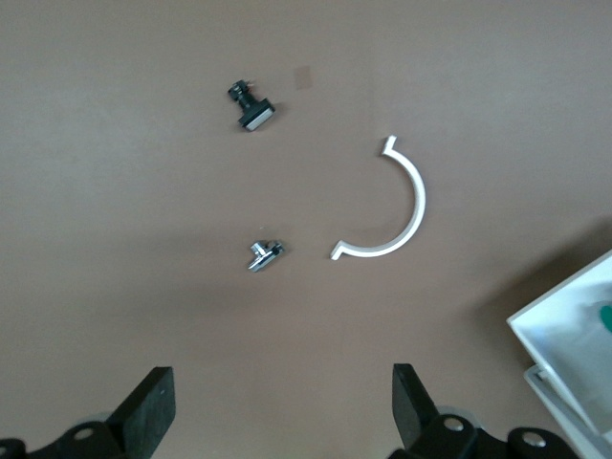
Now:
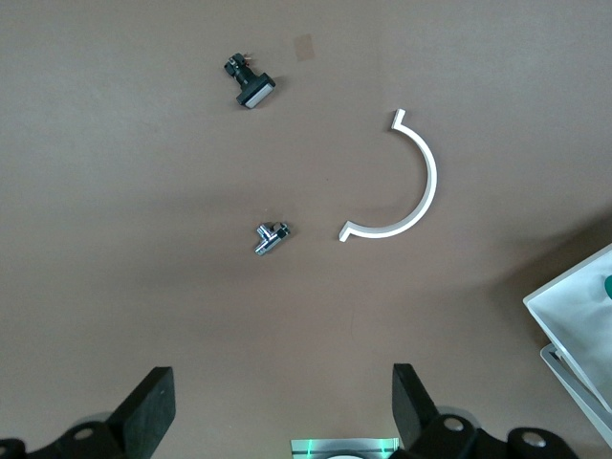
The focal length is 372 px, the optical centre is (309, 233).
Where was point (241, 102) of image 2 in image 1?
[242, 125]
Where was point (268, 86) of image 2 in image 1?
[268, 111]
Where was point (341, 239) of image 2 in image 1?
[333, 258]
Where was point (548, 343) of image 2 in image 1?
[532, 365]
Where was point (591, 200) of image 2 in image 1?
[567, 225]
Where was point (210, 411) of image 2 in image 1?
[196, 433]
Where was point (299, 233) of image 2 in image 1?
[293, 251]
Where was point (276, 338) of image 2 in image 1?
[267, 357]
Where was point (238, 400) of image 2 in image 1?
[225, 421]
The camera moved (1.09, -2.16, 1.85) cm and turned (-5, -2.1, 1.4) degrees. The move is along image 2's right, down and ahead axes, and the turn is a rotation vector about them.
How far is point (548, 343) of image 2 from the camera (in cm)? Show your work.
Same point in image 1: (532, 365)
Lens distortion: small
With the camera's turn undone = (532, 365) rotated by (5, 2.1, -1.4) degrees = (548, 326)
Disparity in y = 326 - 343 = -17 px
Pixels from centre = 326 - 233 = 93 px
Depth = (focal length * move down - pixels from centre * move ahead) / disparity = (372 * (-2.16) - 93 * 1.85) / (-17) = (-803.52 - 172.05) / (-17) = -975.57 / (-17) = 57.4 cm
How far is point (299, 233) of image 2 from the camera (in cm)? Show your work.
Same point in image 1: (293, 251)
Lens distortion: small
With the camera's turn undone = (293, 251) rotated by (5, 2.1, -1.4) degrees = (307, 219)
Disparity in y = 219 - 233 = -14 px
Pixels from centre = 219 - 233 = -14 px
Depth = (focal length * move down - pixels from centre * move ahead) / disparity = (372 * (-2.16) - (-14) * 1.85) / (-14) = (-803.52 - (-25.9)) / (-14) = -777.62 / (-14) = 55.5 cm
